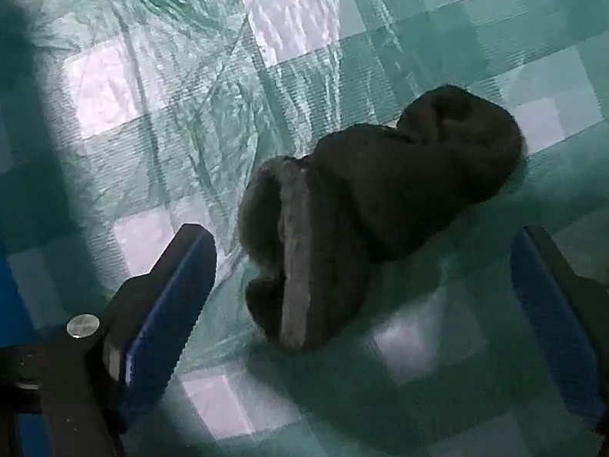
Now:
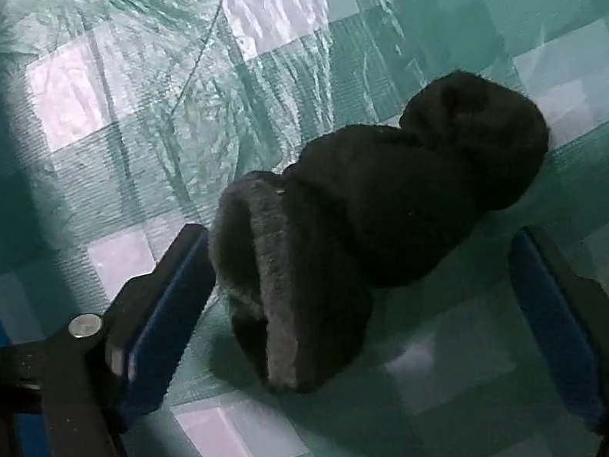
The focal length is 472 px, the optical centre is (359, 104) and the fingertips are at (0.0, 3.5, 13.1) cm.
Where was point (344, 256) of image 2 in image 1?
[351, 229]
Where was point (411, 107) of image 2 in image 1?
[406, 113]
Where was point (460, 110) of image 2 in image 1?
[447, 117]
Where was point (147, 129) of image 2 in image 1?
[176, 122]
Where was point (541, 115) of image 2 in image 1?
[517, 126]
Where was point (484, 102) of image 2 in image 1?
[468, 112]
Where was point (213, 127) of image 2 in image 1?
[235, 123]
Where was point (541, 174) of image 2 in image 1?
[514, 175]
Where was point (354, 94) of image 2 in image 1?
[359, 100]
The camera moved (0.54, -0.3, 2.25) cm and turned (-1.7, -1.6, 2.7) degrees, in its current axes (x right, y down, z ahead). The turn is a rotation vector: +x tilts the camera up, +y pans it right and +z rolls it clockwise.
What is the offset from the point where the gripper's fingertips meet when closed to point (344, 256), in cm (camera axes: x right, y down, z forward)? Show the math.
In image 1: (351, 229)
Lens distortion: small
Without the rotation = (351, 229) rotated by (1.7, 1.6, -2.7) degrees = (370, 214)
Parallax in y = 214 - 256 = -42 px
Pixels from centre = 214 - 104 = 110 px
Depth = (focal length * move down - pixels from centre * move ahead) / parallax = (472 * (-0.3) - 110 * 2.25) / (-42) = (-141.6 - 247.5) / (-42) = -389.1 / (-42) = 9.3 cm
Right of the camera = (x - centre x) * depth / focal length = (344 - 359) * 9.3 / 472 = -0.3 cm
Down from the camera = (y - centre y) * depth / focal length = (256 - 104) * 9.3 / 472 = 3.0 cm
Offset = (right, down, depth) - fingertips = (-0.3, 3.0, 9.3) - (0.0, 3.5, 13.1) = (-0.3, -0.5, -3.8) cm
Would closing now pinch that exact spot? maybe
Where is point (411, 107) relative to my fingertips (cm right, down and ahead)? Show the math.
In image 1: (406, 113)
Lens distortion: small
Without the rotation = (406, 113) rotated by (1.7, 1.6, -2.7) degrees = (419, 96)
Parallax in y = 96 - 107 = -11 px
Pixels from centre = 96 - 104 = -8 px
Depth = (focal length * move down - pixels from centre * move ahead) / parallax = (472 * (-0.3) - (-8) * 2.25) / (-11) = (-141.6 - (-18)) / (-11) = -123.6 / (-11) = 11.2 cm
Right of the camera = (x - centre x) * depth / focal length = (411 - 359) * 11.2 / 472 = 1.2 cm
Down from the camera = (y - centre y) * depth / focal length = (107 - 104) * 11.2 / 472 = 0.1 cm
Offset = (right, down, depth) - fingertips = (1.2, 0.1, 11.2) - (0.0, 3.5, 13.1) = (1.2, -3.4, -1.9) cm
Would closing now pinch that exact spot? no
